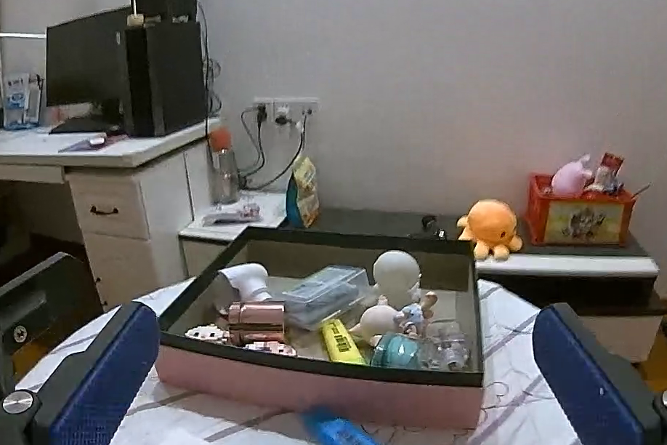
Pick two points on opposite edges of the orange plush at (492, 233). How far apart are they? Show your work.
True span: about 18.2 cm
Edge pixels: (470, 207), (511, 255)
Span in pixels = sqrt((511 - 470)^2 + (255 - 207)^2) = 63 px
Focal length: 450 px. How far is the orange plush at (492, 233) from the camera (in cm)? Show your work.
Depth = focal length * true span / span in pixels = 450 * 18.2 / 63 = 130.0 cm
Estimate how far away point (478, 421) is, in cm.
29.8
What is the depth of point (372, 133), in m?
1.52
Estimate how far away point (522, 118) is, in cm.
138.2
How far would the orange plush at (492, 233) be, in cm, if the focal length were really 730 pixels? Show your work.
Depth = focal length * true span / span in pixels = 730 * 18.2 / 63 = 210.9 cm
